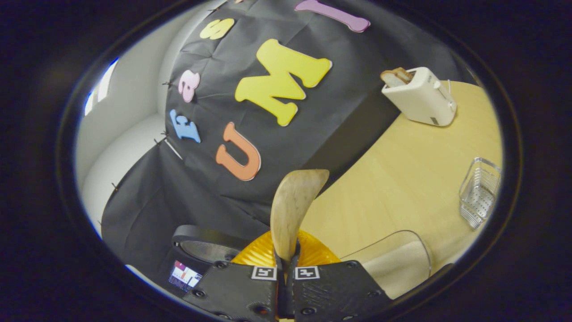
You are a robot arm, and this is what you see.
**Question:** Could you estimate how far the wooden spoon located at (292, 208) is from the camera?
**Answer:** It's 89 millimetres away.

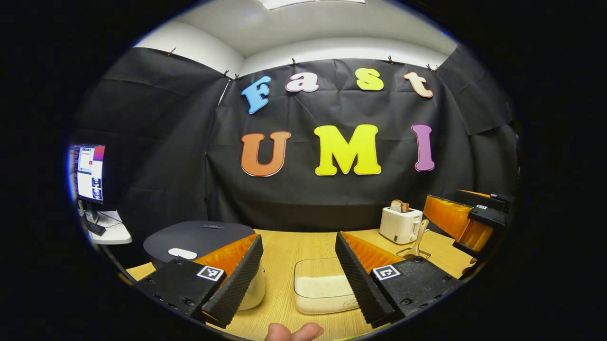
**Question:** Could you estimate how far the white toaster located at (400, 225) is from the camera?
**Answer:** It's 457 millimetres away.

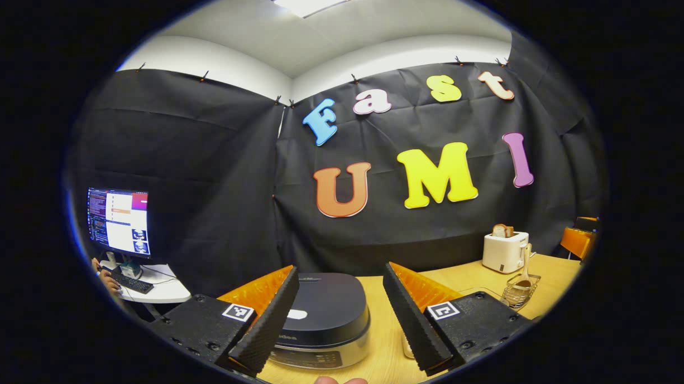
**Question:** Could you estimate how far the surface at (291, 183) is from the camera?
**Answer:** It's 1029 millimetres away.

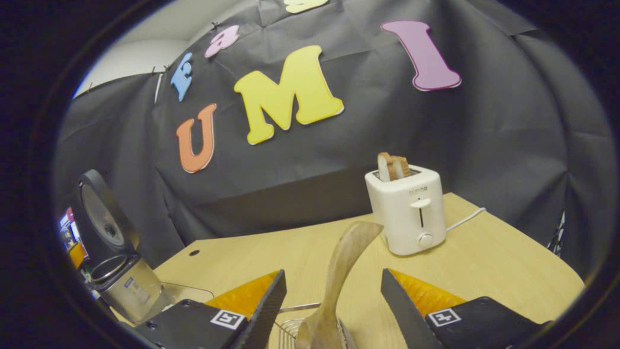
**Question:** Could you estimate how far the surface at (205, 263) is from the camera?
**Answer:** It's 529 millimetres away.

